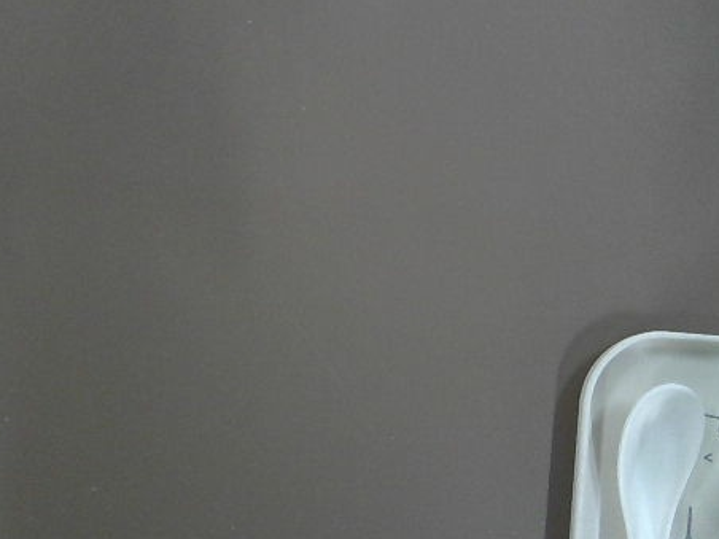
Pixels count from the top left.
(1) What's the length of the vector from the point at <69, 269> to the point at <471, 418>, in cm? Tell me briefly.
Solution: Just about 18 cm.
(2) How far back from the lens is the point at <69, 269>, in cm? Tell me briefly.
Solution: Somewhere near 31 cm.
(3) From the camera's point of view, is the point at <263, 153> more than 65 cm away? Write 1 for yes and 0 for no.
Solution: 0
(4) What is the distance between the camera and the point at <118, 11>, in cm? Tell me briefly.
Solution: Estimated at 31 cm.
